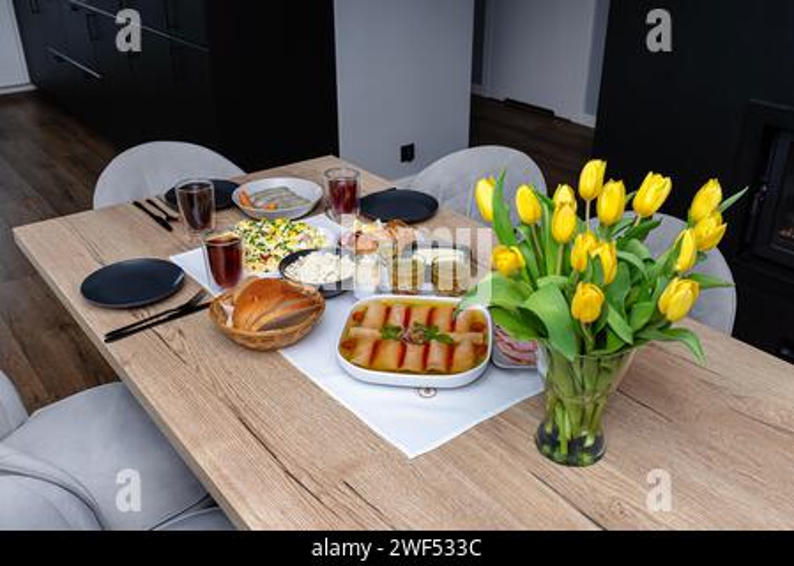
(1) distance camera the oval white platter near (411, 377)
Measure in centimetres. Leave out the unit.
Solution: 209.4
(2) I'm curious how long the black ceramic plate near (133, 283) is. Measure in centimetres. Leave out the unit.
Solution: 22.2
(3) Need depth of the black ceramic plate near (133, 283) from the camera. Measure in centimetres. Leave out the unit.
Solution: 247.0
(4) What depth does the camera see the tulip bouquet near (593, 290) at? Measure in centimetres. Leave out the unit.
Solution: 169.5
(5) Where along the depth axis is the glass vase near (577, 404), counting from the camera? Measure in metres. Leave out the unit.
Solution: 1.873
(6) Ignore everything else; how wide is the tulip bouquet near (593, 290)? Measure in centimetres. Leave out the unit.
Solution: 34.9
